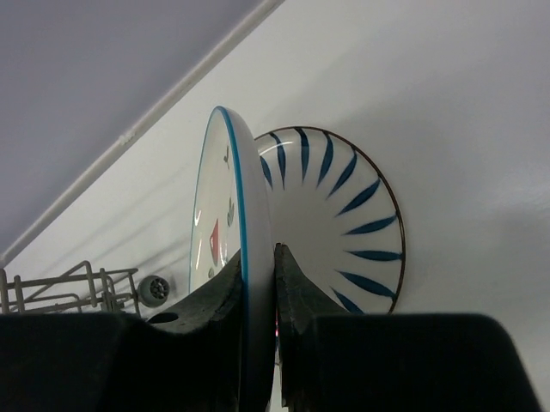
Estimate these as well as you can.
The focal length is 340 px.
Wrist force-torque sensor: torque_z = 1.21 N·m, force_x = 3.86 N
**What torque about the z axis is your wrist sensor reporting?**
1.21 N·m

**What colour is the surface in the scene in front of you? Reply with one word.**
White

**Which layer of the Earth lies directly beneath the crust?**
The mantle

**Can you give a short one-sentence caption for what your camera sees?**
A gripper holds a blue-rimmed dish on edge above a white surface, near a plate with blue radiating marks.

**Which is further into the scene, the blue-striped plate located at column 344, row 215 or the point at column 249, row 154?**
blue-striped plate located at column 344, row 215

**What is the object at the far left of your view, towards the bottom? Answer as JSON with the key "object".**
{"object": "wire rack"}

